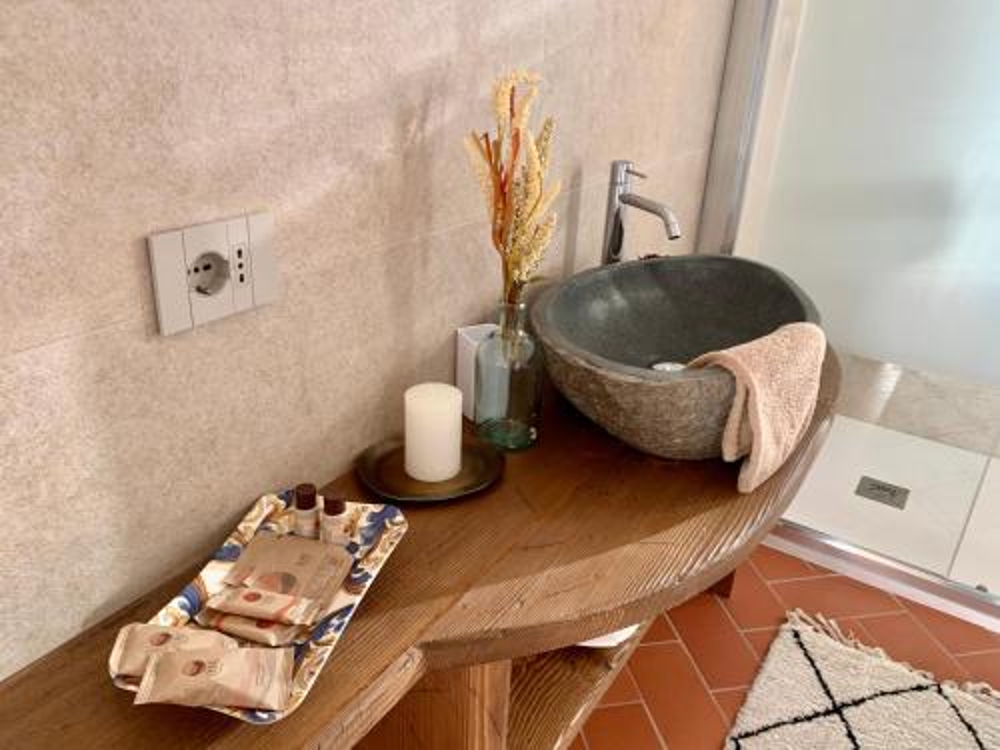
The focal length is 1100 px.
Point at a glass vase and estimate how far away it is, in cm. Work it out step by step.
Position in the image: (509, 383)
Endpoints: (507, 449), (511, 305)
Apparent span = sqrt((511 - 507)^2 + (449 - 305)^2) = 144 px
Actual span: about 17.4 cm
Depth = focal length * actual span / apparent span = 1100 * 17.4 / 144 = 132.9 cm
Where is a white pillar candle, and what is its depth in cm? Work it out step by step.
Position in the image: (433, 431)
Endpoints: (433, 383), (433, 481)
Apparent span = 481 - 383 = 98 px
Actual span: about 10.8 cm
Depth = focal length * actual span / apparent span = 1100 * 10.8 / 98 = 121.2 cm
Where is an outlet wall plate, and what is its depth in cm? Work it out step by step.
Position in the image: (213, 271)
Endpoints: (157, 297), (273, 243)
Apparent span = sqrt((273 - 157)^2 + (297 - 243)^2) = 128 px
Actual span: about 11.9 cm
Depth = focal length * actual span / apparent span = 1100 * 11.9 / 128 = 102.3 cm
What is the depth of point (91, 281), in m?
0.940
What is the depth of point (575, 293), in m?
1.444
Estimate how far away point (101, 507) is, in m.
0.998
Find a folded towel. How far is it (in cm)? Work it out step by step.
Position in the image: (769, 397)
Endpoints: (743, 491), (793, 323)
Apparent span = sqrt((793 - 743)^2 + (491 - 323)^2) = 175 px
Actual span: about 19.2 cm
Depth = focal length * actual span / apparent span = 1100 * 19.2 / 175 = 120.7 cm
